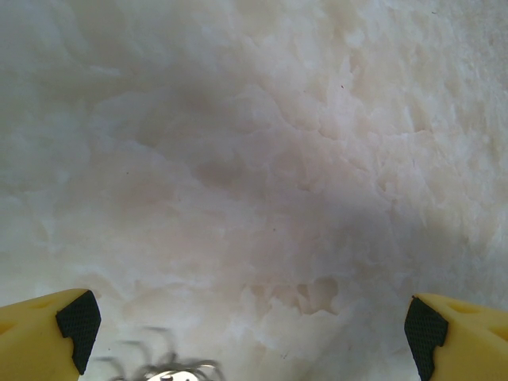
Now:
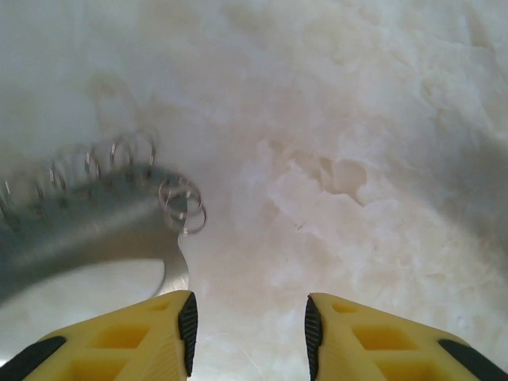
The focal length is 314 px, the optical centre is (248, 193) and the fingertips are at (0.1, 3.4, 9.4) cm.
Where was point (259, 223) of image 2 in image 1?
[249, 367]
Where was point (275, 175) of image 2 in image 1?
[259, 317]
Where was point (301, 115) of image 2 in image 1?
[276, 252]
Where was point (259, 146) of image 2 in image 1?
[242, 296]
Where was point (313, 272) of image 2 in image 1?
out of view
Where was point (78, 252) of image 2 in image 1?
out of view
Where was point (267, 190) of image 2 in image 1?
[253, 334]
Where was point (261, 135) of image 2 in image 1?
[243, 284]
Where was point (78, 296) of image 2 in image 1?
out of view
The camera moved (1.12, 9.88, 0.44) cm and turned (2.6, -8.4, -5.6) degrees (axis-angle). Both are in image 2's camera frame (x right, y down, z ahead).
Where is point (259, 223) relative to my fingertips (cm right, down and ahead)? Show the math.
In image 1: (249, 367)
Lens distortion: small
With the camera's turn undone = (249, 367) rotated by (-2.6, 8.4, 5.6) degrees = (278, 389)
Disparity in y = 389 − 223 = 166 px
Pixels from centre = 389 − 193 = 196 px
Depth = (focal length × move down − pixels from centre × move ahead) ÷ disparity = (314 × 9.88 − 196 × 0.44) ÷ 166 = (3102.32 − 86.24) ÷ 166 = 3016.08 ÷ 166 = 18.2 cm
Right of the camera = (x − centre x) × depth ÷ focal length = (259 − 248) × 18.2 ÷ 314 = 0.6 cm
Down from the camera = (y − centre y) × depth ÷ focal length = (223 − 193) × 18.2 ÷ 314 = 1.7 cm
From the fingertips = (right, down, depth) − fingertips = (0.6, 1.7, 18.2) − (0.1, 3.4, 9.4) = (0.5, -1.7, 8.8) cm
Would the fingertips close on that exact spot? no
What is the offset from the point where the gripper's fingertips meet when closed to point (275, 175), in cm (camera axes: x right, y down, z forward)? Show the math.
In image 1: (259, 317)
Lens distortion: small
With the camera's turn undone = (259, 317) rotated by (-2.6, 8.4, 5.6) degrees = (293, 338)
Disparity in y = 338 − 175 = 163 px
Pixels from centre = 338 − 193 = 145 px
Depth = (focal length × move down − pixels from centre × move ahead) ÷ disparity = (314 × 9.88 − 145 × 0.44) ÷ 163 = (3102.32 − 63.8) ÷ 163 = 3038.52 ÷ 163 = 18.6 cm
Right of the camera = (x − centre x) × depth ÷ focal length = (275 − 248) × 18.6 ÷ 314 = 1.6 cm
Down from the camera = (y − centre y) × depth ÷ focal length = (175 − 193) × 18.6 ÷ 314 = -1.1 cm
From the fingertips = (right, down, depth) − fingertips = (1.6, -1.1, 18.6) − (0.1, 3.4, 9.4) = (1.5, -4.5, 9.2) cm
Would the fingertips close on that exact spot? no
